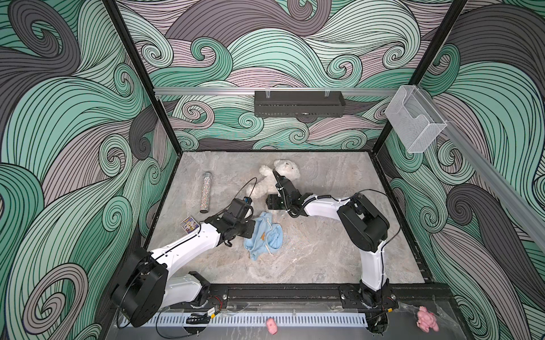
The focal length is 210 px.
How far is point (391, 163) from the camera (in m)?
1.13
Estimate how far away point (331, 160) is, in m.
1.19
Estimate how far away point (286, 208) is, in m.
0.76
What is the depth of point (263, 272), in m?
0.80
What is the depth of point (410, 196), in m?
0.98
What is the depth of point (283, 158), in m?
1.21
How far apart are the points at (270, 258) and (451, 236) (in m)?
0.68
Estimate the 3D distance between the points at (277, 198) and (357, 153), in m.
0.64
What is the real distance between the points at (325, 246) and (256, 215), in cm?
32.8
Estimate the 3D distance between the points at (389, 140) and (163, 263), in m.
1.20
